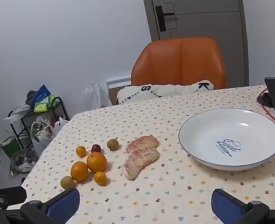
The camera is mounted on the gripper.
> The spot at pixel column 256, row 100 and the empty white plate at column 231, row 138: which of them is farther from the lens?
The spot at pixel column 256, row 100, by depth.
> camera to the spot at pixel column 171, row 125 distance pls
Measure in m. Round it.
I'd estimate 0.51 meters.
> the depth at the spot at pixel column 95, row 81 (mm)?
Around 1969 millimeters.
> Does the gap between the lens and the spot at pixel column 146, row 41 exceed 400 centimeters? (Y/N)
N
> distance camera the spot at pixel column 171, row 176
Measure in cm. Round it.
35 centimeters.
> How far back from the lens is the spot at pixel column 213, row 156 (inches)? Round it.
Depth: 14 inches.
